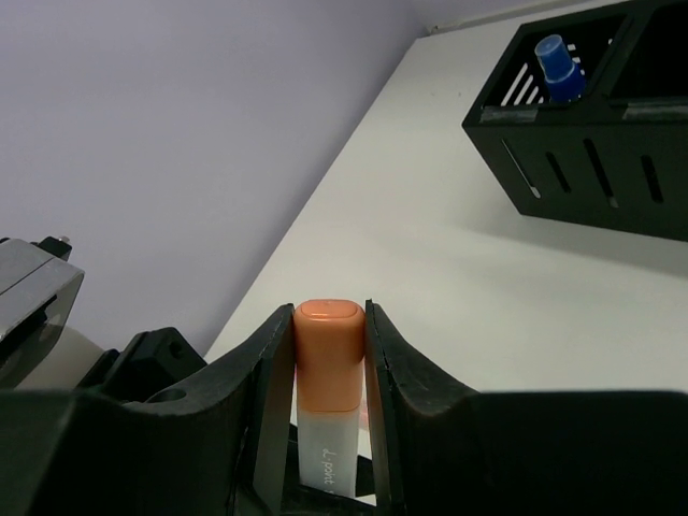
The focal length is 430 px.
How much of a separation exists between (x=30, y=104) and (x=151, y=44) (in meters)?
0.155

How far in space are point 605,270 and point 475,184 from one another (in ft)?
0.575

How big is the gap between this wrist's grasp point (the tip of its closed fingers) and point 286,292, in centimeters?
45.2

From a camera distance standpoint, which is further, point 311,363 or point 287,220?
point 287,220

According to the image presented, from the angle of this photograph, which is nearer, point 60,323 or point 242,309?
point 60,323

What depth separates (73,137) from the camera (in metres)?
0.507

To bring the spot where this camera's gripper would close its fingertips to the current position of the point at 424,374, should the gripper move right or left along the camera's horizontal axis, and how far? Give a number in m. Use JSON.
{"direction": "right", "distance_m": 0.021}

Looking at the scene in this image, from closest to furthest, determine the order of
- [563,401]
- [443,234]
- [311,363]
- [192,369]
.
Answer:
[563,401]
[311,363]
[192,369]
[443,234]

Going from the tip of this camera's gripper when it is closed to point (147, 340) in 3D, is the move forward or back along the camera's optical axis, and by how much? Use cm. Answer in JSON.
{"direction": "forward", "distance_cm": 3.3}

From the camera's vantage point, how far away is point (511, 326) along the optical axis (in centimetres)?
35.9

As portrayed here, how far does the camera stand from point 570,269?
0.351 meters

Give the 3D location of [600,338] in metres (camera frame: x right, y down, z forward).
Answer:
(0.187, 0.057, 0.310)

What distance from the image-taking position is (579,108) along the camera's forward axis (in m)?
0.264

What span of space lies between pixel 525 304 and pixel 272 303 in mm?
353

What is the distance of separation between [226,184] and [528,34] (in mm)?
443

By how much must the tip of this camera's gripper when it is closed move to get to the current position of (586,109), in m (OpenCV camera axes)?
(0.154, -0.113, 0.112)

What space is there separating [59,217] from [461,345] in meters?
0.497

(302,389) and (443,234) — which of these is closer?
(302,389)

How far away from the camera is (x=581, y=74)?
28.6cm

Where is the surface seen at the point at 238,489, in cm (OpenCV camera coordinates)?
(-1.7, 3.7, 6.8)

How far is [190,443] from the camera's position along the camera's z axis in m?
0.048

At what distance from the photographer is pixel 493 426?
33 millimetres

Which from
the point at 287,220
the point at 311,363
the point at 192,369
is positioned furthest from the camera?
the point at 287,220

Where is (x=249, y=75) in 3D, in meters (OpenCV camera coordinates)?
(-0.138, -0.265, 0.605)

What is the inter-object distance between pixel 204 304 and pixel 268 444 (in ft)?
1.999

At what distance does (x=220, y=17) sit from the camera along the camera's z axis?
0.562 metres

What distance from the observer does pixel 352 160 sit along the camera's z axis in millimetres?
659
